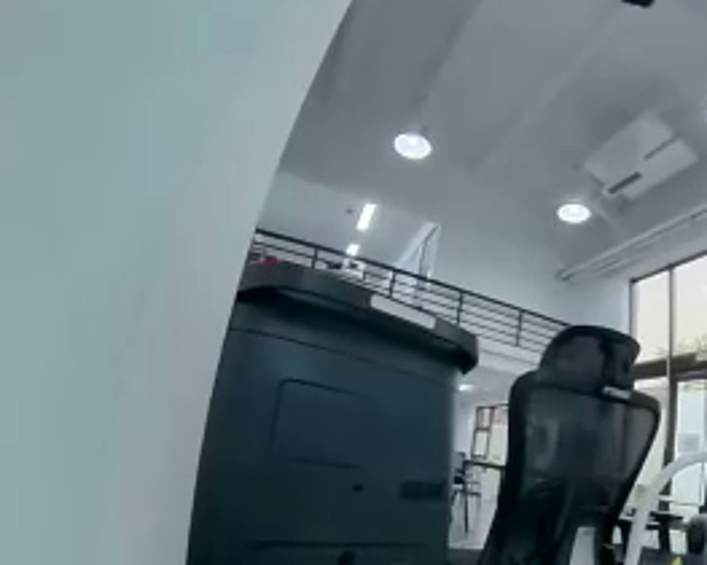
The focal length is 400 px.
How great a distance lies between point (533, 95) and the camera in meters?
4.485

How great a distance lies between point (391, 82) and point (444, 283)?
281.8 cm

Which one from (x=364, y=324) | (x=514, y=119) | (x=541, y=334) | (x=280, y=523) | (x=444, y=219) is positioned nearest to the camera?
(x=280, y=523)

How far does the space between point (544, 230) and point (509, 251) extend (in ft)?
2.334

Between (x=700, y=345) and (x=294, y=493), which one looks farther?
(x=700, y=345)

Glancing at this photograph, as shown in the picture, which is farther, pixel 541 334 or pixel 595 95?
pixel 541 334

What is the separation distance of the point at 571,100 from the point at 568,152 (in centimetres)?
80.4

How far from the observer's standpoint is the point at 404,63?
185.60 inches

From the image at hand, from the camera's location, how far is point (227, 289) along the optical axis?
1.399 ft

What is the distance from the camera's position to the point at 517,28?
3.882m

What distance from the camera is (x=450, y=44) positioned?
4312mm

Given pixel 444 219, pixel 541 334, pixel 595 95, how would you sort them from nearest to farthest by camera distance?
1. pixel 595 95
2. pixel 541 334
3. pixel 444 219

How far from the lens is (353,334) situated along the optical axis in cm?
67.8

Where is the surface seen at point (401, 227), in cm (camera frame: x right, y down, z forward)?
(76.5, -90.5, 675.1)

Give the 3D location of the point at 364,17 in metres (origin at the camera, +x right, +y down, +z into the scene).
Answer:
(0.004, -2.882, 4.323)

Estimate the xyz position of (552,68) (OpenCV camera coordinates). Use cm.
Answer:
(203.1, -247.8, 410.4)

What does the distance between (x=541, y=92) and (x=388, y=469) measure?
499.2cm

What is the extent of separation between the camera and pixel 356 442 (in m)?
0.635

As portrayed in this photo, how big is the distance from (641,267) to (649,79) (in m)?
3.221

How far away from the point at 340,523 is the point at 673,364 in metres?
6.192

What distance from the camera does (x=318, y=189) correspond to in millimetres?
6410

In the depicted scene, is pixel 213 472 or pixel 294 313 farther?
pixel 294 313

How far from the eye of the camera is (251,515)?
21.32 inches
